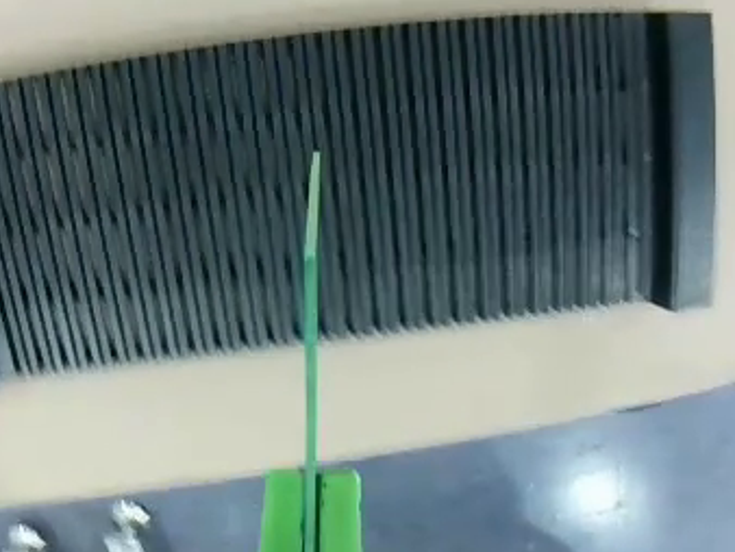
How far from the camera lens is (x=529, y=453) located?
159.6 centimetres

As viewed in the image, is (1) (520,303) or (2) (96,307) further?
(1) (520,303)

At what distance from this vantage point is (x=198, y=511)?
4.998 ft

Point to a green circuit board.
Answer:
(314, 290)

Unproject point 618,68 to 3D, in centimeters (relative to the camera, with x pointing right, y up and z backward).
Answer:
(14.9, 12.2, -43.2)

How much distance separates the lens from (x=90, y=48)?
1.359 feet

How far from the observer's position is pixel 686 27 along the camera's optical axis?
15.91 inches

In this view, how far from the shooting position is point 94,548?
1.506 metres

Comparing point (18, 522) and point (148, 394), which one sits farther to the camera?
point (18, 522)

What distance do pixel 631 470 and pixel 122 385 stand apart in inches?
56.46

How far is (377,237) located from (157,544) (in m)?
1.311

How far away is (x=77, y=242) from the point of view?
0.426 m

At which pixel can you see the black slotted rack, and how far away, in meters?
(512, 179), 0.444 meters

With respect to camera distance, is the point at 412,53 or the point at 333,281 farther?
the point at 333,281

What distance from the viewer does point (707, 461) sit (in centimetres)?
166.0

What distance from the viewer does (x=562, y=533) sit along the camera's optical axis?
1.668 metres

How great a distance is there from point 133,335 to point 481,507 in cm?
132.2

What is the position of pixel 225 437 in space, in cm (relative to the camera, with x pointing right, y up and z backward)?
(-9.2, -10.6, -49.4)

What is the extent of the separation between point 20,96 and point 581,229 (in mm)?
335
